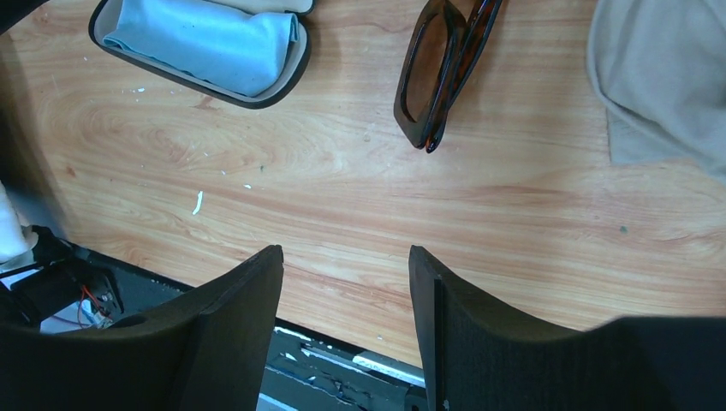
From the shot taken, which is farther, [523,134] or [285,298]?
[285,298]

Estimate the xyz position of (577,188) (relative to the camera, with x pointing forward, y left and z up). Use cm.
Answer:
(18.9, -11.3, 0.8)

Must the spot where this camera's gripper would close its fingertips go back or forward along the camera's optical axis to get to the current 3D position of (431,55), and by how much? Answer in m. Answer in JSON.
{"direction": "forward", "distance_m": 0.025}

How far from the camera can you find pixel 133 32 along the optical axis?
0.239 meters

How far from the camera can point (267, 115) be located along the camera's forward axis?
10.23 inches

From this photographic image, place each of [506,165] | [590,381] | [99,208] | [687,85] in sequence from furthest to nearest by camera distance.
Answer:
[99,208], [506,165], [687,85], [590,381]

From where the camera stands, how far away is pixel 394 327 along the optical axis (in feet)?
0.956

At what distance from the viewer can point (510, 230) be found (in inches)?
8.47

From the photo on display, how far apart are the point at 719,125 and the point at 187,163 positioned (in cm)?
33.9

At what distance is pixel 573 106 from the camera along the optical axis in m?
0.175

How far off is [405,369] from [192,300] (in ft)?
0.864

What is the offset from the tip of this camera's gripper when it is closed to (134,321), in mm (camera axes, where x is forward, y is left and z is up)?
(-77, 38, -4)

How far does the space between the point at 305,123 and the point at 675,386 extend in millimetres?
238

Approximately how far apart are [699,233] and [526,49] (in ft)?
0.394

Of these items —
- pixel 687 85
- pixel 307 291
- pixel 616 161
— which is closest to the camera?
pixel 687 85

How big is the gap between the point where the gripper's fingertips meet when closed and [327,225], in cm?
13.1

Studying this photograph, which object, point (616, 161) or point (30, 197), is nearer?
point (616, 161)

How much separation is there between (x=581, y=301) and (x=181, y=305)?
0.712 ft

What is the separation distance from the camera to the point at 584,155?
18.2 cm

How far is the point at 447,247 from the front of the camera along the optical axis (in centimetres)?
23.9

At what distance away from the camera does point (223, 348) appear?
0.084 m

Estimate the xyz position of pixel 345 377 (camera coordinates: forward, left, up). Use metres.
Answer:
(0.348, 0.013, -0.165)

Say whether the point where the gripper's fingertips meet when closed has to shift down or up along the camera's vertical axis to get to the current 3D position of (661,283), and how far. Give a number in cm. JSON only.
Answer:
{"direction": "down", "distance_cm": 2.2}

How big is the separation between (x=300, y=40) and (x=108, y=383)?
0.650 ft

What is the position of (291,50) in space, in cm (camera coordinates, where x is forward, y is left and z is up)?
(21.7, 4.0, 9.1)

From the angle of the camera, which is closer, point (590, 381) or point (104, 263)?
point (590, 381)

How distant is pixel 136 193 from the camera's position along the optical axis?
379mm
